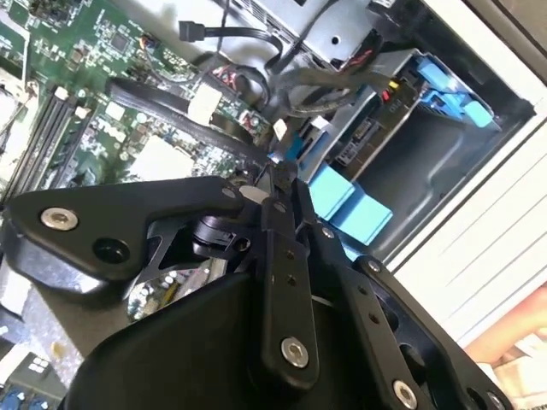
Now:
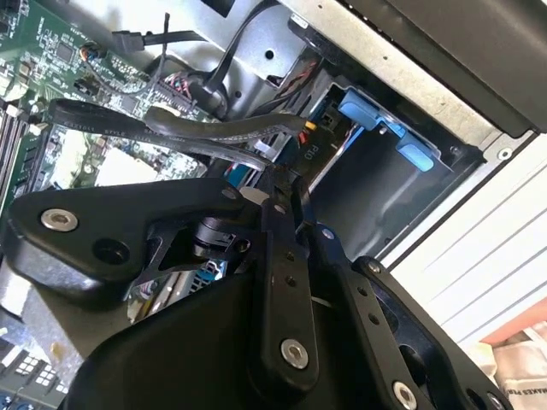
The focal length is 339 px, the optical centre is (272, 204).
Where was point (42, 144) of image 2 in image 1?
[81, 129]
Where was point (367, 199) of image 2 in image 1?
[409, 172]
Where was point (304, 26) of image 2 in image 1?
[388, 5]
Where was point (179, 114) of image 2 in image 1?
[222, 104]
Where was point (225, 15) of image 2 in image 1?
[301, 4]
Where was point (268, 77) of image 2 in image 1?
[332, 60]
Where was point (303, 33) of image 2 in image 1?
[386, 11]
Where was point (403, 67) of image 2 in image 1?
[481, 31]
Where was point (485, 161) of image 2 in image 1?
[535, 113]
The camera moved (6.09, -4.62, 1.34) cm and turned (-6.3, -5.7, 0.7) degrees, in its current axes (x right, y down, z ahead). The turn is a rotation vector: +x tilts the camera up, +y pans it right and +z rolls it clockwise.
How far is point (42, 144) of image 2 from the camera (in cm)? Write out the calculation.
Match in image 1: (81, 129)
Lens distortion: small
Without the rotation = (81, 129) rotated by (6.3, 5.7, -0.7) degrees = (117, 96)
Disparity in x = 117 − 42 = 75 px
Pixels from centre = 117 − 272 = -155 px
Depth = (focal length × move right − pixels from centre × move ahead) / disparity = (339 × 6.09 − (-155) × 1.34) / 75 = (2064.51 − (-207.7)) / 75 = 2272.21 / 75 = 30.3 cm
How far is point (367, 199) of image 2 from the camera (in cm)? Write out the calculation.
Match in image 1: (409, 172)
Lens distortion: small
Without the rotation = (409, 172) rotated by (6.3, 5.7, -0.7) degrees = (452, 129)
Disparity in x = 452 − 367 = 85 px
Pixels from centre = 452 − 272 = 180 px
Depth = (focal length × move right − pixels from centre × move ahead) / disparity = (339 × 6.09 − 180 × 1.34) / 85 = (2064.51 − 241.2) / 85 = 1823.31 / 85 = 21.5 cm
